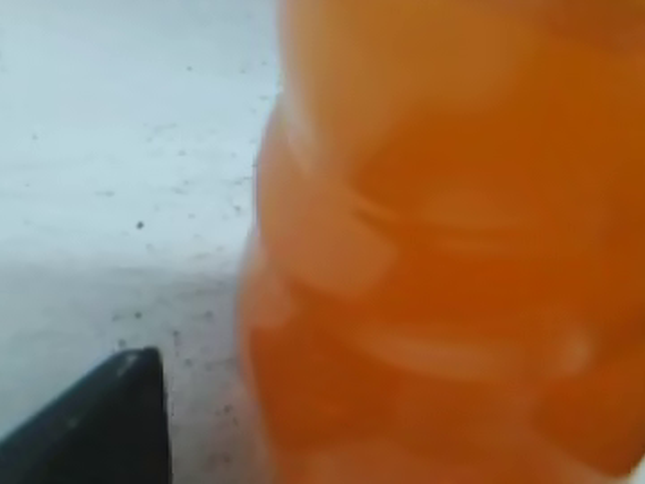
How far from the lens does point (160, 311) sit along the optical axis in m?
0.149

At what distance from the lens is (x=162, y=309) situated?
14.9cm

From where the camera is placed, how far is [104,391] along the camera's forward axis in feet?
0.344

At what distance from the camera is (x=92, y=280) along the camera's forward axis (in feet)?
0.502

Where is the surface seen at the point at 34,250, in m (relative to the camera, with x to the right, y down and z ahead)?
(-0.049, 0.001, 0.158)

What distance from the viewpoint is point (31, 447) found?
0.093m

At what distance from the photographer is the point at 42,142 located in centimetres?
18.0

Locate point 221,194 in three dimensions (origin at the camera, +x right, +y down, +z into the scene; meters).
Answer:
(-0.020, -0.009, 0.173)

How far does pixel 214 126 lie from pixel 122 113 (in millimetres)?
19

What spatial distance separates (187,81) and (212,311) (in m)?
0.070

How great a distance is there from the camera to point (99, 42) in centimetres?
20.8

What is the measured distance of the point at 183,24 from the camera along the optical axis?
21.8cm

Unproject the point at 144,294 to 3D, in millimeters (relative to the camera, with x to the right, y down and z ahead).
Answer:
(-30, 9, 152)

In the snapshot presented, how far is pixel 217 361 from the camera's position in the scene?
0.142 m
